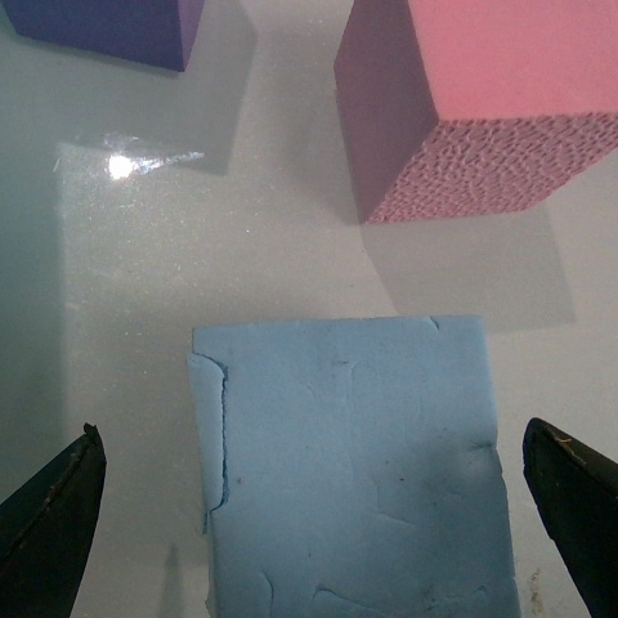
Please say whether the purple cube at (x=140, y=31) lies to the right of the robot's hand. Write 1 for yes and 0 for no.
0

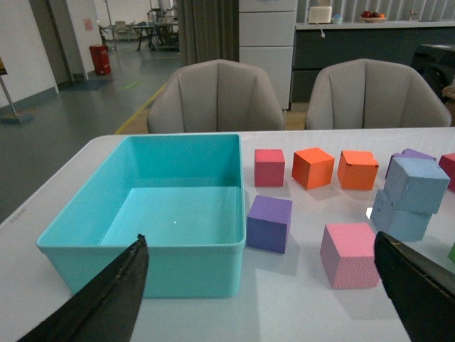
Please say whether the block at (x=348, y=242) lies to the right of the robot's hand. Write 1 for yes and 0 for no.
1

